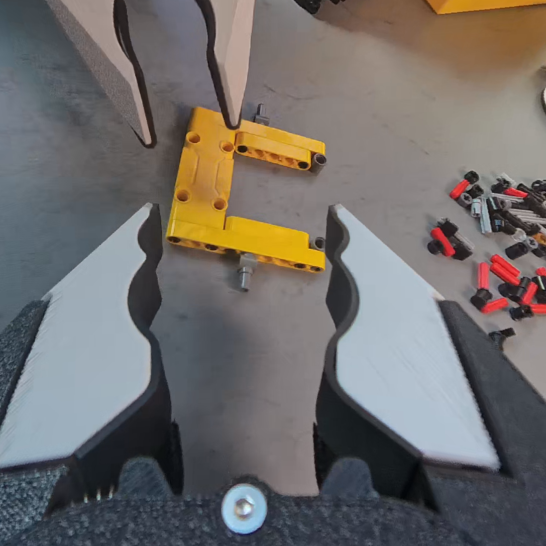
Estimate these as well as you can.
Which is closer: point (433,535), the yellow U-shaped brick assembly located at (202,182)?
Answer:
point (433,535)
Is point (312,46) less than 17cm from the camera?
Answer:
no
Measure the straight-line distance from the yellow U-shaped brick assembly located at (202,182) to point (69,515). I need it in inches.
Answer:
5.6in
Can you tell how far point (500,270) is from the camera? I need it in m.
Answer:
0.223m
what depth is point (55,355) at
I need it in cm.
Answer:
7.6cm
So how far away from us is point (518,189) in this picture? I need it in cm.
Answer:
25.6cm
